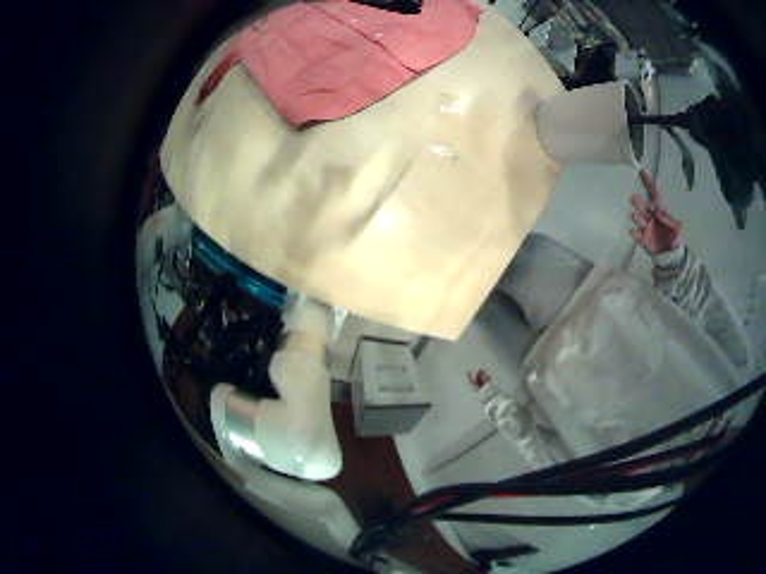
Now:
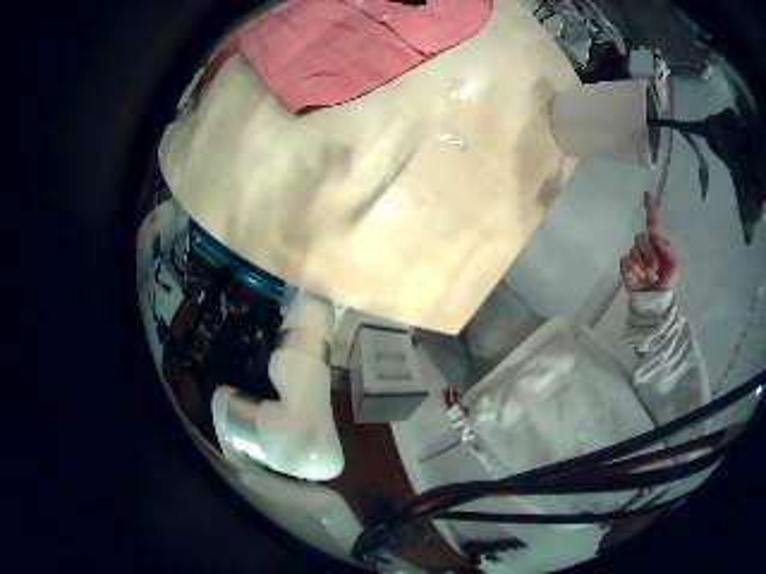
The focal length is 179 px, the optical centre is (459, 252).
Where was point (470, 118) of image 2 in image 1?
[460, 130]
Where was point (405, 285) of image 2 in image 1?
[404, 293]
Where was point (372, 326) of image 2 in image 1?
[372, 338]
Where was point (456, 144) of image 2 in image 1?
[448, 156]
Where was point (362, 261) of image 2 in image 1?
[362, 270]
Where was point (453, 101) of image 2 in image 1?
[444, 115]
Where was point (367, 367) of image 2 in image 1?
[368, 378]
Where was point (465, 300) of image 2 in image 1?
[463, 305]
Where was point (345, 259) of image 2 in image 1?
[346, 268]
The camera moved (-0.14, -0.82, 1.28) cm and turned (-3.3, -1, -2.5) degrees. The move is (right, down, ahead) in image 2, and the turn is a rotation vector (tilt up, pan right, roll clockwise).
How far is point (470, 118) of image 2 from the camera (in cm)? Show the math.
In image 1: (460, 130)
Lens distortion: too large to triangulate
Estimated depth ≈ 25.6 cm
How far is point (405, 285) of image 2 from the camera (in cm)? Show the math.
In image 1: (404, 293)
Lens distortion: small
Corrected for the turn = (404, 293) rotated by (3.3, 1, 2.5) degrees = (407, 280)
Disparity in y = 280 - 285 = -5 px, too small to triangulate
Estimated depth ≈ 33.4 cm
